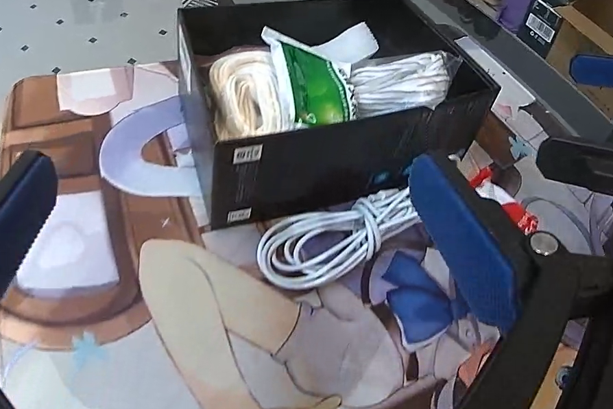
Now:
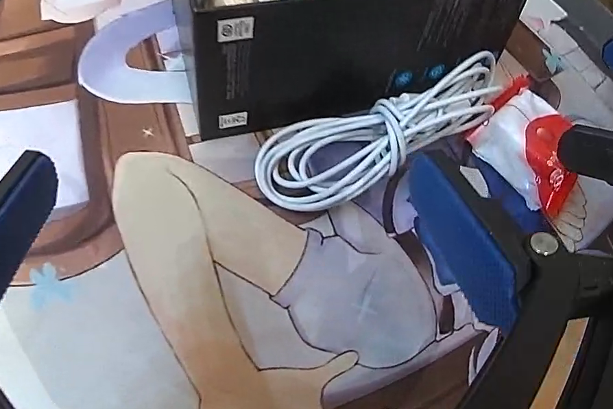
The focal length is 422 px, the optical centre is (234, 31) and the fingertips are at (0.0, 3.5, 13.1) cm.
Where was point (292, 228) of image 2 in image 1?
[287, 302]
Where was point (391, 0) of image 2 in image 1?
[373, 125]
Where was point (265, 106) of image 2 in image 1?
[266, 205]
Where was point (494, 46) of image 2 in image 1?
[461, 145]
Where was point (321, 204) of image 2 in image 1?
[311, 283]
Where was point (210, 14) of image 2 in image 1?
[228, 143]
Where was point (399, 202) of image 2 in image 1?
[375, 278]
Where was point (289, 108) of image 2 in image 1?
[286, 204]
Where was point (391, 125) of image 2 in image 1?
[368, 221]
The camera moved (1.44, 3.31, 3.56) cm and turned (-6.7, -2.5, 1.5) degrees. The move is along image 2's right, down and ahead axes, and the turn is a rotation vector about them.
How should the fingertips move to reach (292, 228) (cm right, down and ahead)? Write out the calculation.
Same point in image 1: (287, 302)
Lens distortion: too large to triangulate
Depth by eye: about 15.5 cm
Right of the camera: about 2.3 cm
Down from the camera: about 7.9 cm
From the fingertips = (right, down, depth) - fingertips = (2.3, 7.9, 15.5) - (0.0, 3.5, 13.1) = (2.3, 4.4, 2.4) cm
Between the fingers? no
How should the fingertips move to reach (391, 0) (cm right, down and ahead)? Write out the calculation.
Same point in image 1: (373, 125)
Lens distortion: too large to triangulate
Depth by eye: about 15.9 cm
Right of the camera: about 6.2 cm
Down from the camera: about -1.2 cm
From the fingertips = (right, down, depth) - fingertips = (6.2, -1.2, 15.9) - (0.0, 3.5, 13.1) = (6.2, -4.7, 2.8) cm
Between the fingers? no
